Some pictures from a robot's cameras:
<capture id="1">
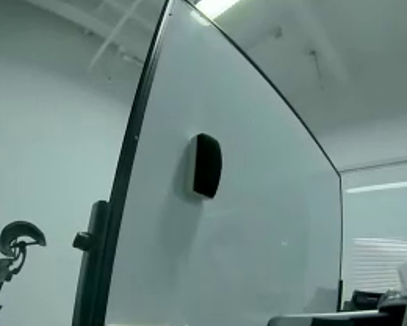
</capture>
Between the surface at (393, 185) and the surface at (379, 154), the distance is 14.5 inches.
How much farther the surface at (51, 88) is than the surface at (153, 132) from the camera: 64.6 inches.
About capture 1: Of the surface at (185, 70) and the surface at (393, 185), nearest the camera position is the surface at (185, 70).
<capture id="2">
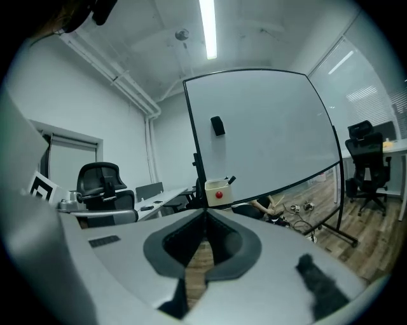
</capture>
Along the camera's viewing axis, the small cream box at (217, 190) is 16.1 inches out.
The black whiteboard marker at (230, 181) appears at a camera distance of 15.7 inches.
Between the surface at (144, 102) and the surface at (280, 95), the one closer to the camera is the surface at (280, 95).
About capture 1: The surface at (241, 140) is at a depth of 23.3 inches.
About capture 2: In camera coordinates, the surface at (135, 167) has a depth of 67.2 inches.
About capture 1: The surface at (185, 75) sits 20.0 inches from the camera.
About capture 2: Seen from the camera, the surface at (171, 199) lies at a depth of 58.1 inches.
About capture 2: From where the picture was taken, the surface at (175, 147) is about 94.9 inches away.
